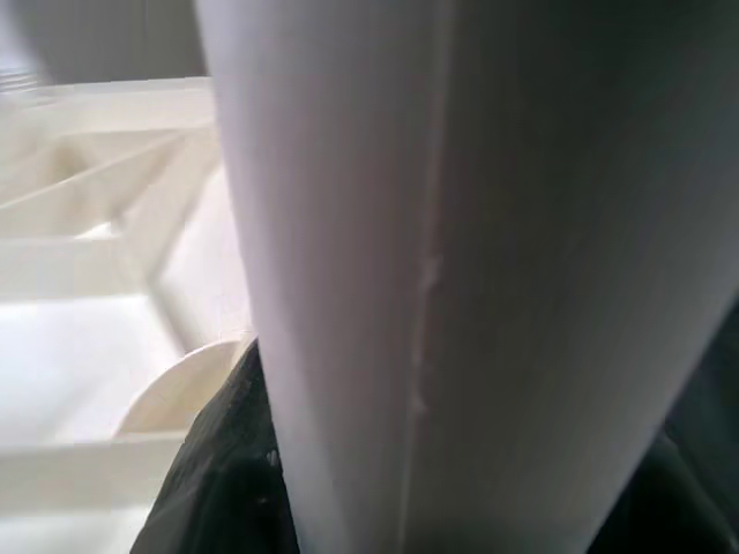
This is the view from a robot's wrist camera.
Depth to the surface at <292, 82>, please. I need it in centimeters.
roughly 4.8 cm
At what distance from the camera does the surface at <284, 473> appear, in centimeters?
roughly 6.4 cm
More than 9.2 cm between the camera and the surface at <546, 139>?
nope
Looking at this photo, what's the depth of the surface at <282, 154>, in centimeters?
roughly 5.2 cm
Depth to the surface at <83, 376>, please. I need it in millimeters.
roughly 203 mm
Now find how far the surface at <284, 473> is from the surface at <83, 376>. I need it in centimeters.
roughly 18.0 cm
